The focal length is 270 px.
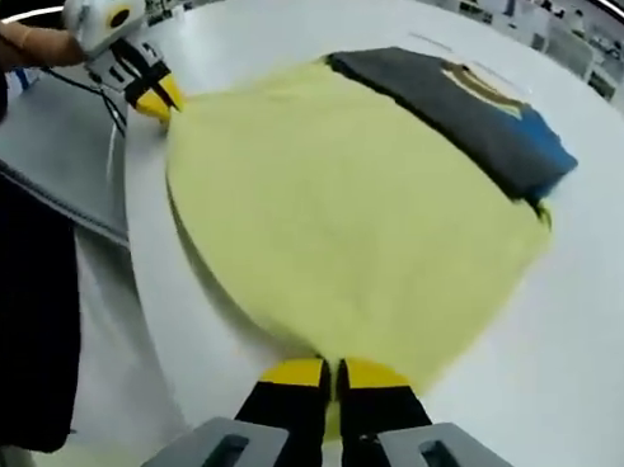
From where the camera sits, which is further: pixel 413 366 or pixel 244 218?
pixel 244 218

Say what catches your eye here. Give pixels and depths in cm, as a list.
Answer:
- shirt (461, 116): 23.2 cm

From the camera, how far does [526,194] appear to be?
0.172m

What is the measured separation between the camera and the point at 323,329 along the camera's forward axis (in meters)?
0.128

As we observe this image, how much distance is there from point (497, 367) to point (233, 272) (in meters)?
0.164

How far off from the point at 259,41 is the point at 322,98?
300mm

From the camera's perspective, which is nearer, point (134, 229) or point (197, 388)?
point (197, 388)

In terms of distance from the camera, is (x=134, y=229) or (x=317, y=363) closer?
(x=317, y=363)

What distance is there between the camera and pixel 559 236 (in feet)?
0.500

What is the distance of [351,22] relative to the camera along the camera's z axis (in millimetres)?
482

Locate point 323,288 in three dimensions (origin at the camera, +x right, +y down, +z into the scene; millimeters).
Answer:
(6, 30, 143)

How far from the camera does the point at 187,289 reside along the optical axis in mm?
154

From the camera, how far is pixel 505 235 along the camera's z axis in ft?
0.510

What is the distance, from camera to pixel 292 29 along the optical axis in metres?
0.452

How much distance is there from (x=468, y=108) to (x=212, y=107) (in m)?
0.283

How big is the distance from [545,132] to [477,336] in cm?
28.7

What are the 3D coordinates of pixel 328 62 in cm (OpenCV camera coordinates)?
(1.9, -23.1, 31.2)

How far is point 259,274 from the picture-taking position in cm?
15.0
